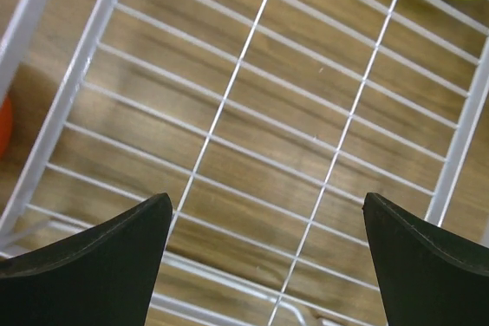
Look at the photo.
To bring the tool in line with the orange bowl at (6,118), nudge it left.
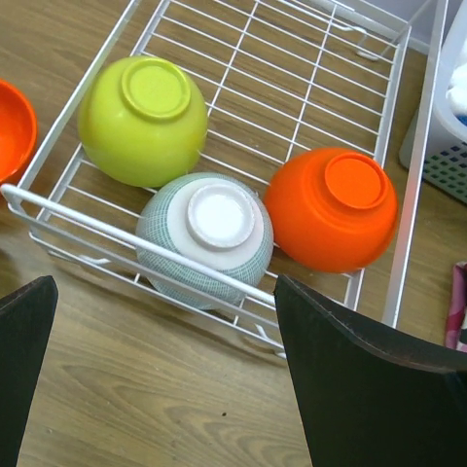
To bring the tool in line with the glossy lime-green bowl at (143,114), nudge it left.
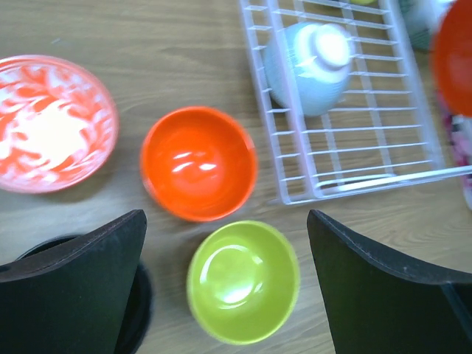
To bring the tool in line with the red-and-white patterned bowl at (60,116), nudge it left.
